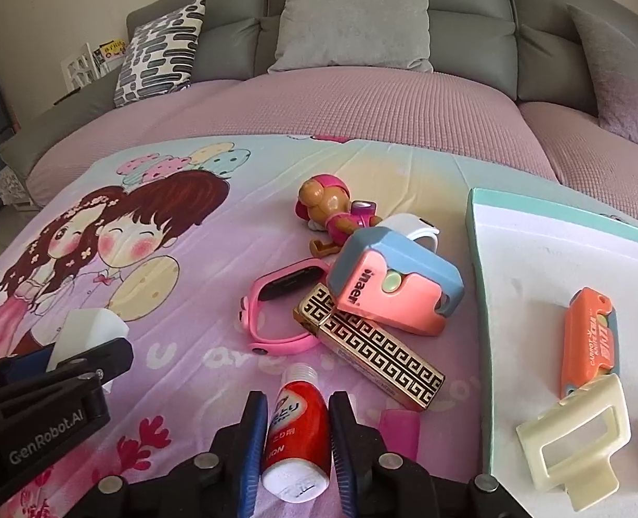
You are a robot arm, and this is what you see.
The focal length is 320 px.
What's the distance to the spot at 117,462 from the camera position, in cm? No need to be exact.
About 12 centimetres.
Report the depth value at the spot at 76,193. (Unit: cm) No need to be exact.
About 37 centimetres.
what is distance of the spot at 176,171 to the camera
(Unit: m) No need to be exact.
About 0.34 metres.
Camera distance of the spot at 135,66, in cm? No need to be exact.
About 84 centimetres.
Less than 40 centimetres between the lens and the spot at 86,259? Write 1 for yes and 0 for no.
1
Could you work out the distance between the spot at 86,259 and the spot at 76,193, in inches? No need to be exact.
About 8 inches.
